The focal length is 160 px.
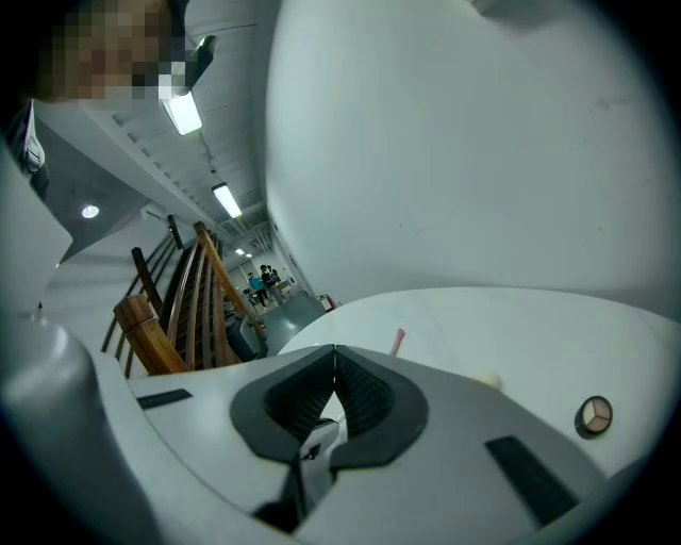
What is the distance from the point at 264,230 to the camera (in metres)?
3.83

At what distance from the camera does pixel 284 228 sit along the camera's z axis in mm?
2429

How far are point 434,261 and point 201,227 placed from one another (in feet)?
10.82

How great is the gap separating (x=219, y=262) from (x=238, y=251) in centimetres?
159.5

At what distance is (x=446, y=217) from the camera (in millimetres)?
361

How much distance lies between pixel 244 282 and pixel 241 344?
249.7 cm

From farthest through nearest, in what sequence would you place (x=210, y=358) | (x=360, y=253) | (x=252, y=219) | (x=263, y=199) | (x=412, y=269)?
(x=252, y=219), (x=263, y=199), (x=210, y=358), (x=360, y=253), (x=412, y=269)

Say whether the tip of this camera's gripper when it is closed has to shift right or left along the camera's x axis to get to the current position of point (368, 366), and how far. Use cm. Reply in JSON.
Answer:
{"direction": "right", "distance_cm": 2.3}

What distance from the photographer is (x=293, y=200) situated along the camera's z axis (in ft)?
4.54

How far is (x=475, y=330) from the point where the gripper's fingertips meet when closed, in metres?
0.33

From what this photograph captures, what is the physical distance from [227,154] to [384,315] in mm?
2470

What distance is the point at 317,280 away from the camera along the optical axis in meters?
2.17

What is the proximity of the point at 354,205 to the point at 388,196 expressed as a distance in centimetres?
21.3

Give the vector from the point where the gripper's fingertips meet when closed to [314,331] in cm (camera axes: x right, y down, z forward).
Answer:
(-8.7, 18.8, 49.1)

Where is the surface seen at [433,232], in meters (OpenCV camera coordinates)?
(0.272, -0.106, 0.417)

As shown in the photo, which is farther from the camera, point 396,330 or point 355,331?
point 355,331

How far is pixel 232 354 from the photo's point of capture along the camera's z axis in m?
1.59

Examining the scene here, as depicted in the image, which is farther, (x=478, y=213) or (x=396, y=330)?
(x=396, y=330)

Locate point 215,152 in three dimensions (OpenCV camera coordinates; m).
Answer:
(-1.472, -1.397, 1.391)

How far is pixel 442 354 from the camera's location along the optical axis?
0.26m

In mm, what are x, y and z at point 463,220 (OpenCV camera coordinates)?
(302, -118, 325)

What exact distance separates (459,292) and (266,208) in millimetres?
3746

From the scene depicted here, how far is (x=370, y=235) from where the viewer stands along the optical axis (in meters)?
0.69

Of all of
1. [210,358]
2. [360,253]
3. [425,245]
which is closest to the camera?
[425,245]

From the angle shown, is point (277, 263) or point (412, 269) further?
point (277, 263)

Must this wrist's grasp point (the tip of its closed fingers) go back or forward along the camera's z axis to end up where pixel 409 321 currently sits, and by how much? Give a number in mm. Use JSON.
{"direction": "forward", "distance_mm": 287}

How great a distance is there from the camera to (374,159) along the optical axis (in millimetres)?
456
